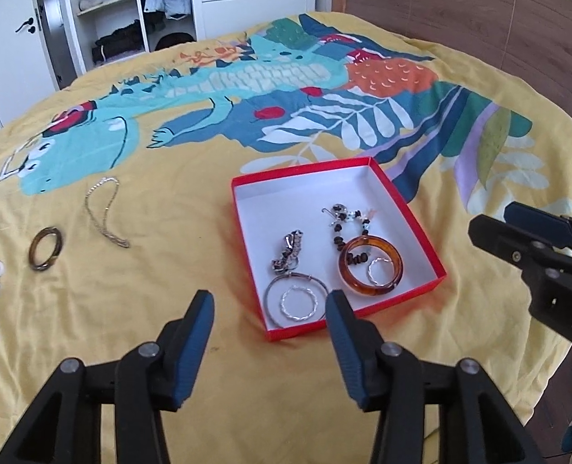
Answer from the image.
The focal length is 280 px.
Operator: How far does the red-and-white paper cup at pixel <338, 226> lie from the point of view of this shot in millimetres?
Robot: I can't see the red-and-white paper cup here.
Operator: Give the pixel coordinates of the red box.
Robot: <393, 190>
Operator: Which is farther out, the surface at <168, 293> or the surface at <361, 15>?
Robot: For the surface at <168, 293> versus the surface at <361, 15>, the deeper object is the surface at <361, 15>.
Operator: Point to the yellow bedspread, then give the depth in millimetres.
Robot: <183, 281>, 296 mm
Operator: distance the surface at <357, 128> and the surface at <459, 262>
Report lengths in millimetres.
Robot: Going straight from the surface at <357, 128> to the surface at <459, 262> covers 309 mm.
